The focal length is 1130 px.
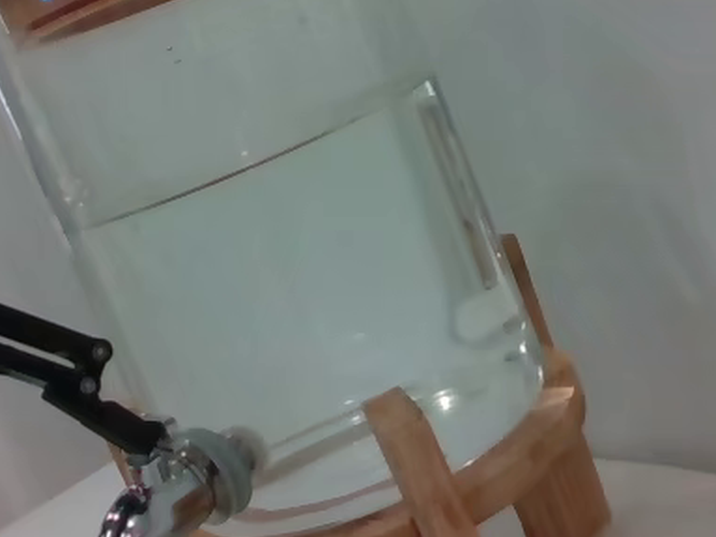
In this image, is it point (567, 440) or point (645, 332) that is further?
point (645, 332)

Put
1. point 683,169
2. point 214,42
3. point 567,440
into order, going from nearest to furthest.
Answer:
1. point 214,42
2. point 567,440
3. point 683,169

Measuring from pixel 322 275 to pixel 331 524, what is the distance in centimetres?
8.9

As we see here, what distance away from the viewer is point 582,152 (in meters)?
0.536

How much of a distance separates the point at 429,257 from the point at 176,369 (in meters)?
0.098

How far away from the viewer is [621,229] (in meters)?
0.539

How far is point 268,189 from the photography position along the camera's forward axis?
1.234 feet

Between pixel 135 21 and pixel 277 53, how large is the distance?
0.047 metres

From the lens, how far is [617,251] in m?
0.546

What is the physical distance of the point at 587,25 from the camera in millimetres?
502

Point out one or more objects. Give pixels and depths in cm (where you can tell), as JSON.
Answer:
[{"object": "glass water dispenser", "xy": [258, 221]}, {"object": "faucet", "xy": [152, 515], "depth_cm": 38.8}]

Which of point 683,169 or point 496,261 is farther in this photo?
point 683,169

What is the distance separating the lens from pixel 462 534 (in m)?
0.369

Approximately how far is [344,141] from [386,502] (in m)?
0.125

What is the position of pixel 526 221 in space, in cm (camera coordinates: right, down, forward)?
(8.7, -2.4, 58.3)

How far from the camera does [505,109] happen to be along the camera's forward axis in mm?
559

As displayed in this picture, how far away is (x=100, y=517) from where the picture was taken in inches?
33.60

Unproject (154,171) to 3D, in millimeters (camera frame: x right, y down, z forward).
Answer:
(-68, -33, 377)
